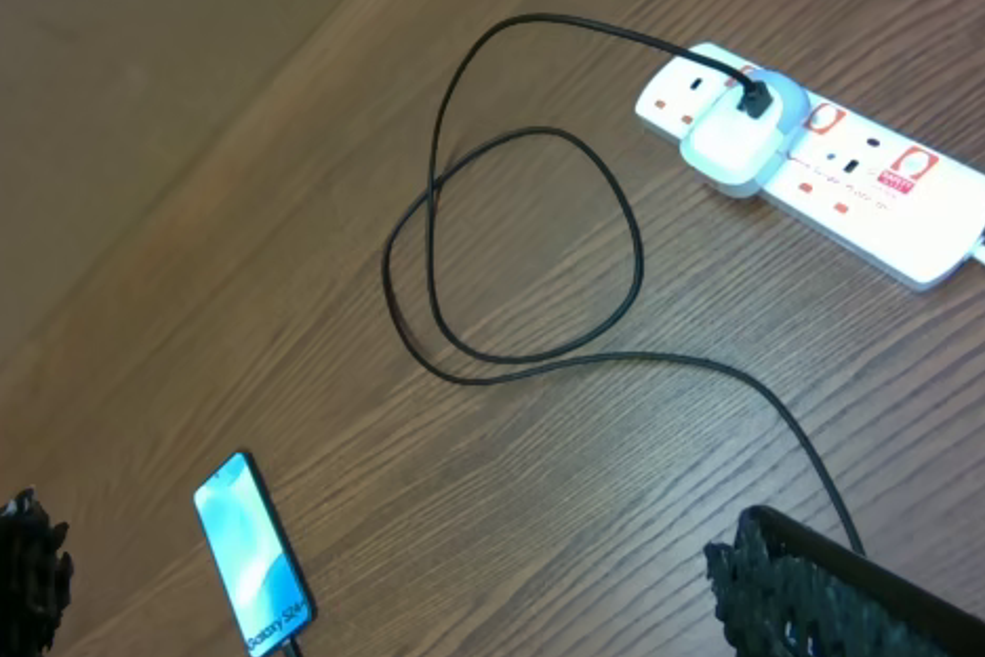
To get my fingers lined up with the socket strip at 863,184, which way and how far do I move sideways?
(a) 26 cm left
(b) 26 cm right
b
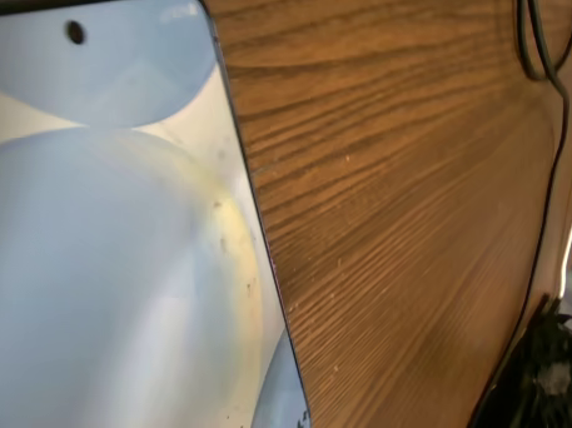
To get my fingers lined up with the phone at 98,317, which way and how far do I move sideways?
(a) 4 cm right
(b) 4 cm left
b
